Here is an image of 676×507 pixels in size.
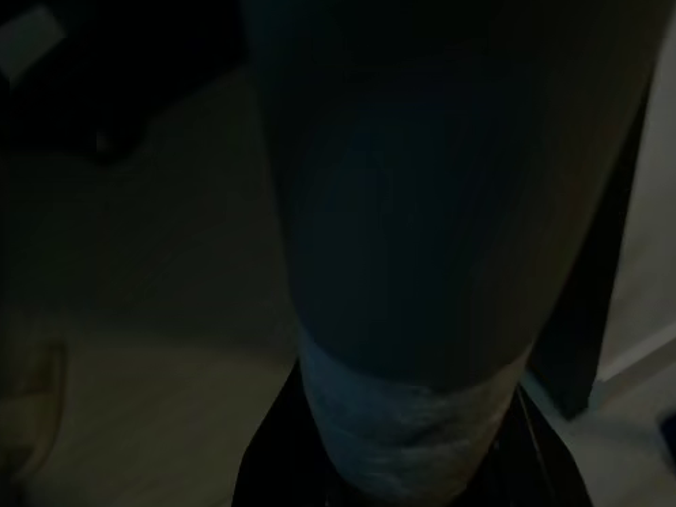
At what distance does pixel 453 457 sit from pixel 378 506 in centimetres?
1.3

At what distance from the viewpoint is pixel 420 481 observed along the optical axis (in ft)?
0.203

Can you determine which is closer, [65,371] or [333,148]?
[333,148]

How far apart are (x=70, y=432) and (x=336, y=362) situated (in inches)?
40.60

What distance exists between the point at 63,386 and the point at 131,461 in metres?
0.224

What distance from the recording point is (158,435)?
0.875 m

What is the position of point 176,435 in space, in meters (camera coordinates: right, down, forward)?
(-0.253, 0.286, 0.865)

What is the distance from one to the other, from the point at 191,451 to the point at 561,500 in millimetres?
863

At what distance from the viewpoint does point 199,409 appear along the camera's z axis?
87.5 cm

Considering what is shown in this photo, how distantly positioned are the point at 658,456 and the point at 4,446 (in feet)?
3.184

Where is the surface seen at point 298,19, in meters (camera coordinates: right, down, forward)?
(-0.003, -0.017, 0.041)

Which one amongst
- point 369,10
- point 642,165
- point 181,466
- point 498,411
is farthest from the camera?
point 181,466

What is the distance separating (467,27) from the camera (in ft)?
0.126

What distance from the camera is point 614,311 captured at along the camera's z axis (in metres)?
0.544

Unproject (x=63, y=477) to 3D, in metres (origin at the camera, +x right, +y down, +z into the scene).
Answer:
(-0.442, 0.362, 0.889)

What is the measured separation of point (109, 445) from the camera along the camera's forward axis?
0.895 m

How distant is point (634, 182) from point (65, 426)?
940 mm

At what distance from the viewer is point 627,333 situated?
59.7cm

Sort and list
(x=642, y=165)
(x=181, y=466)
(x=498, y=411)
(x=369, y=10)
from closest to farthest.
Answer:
(x=369, y=10) → (x=498, y=411) → (x=642, y=165) → (x=181, y=466)

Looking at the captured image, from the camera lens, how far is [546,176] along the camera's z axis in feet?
0.149

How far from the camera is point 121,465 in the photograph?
0.867 m

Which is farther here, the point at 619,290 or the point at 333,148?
the point at 619,290

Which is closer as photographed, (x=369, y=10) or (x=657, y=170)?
(x=369, y=10)
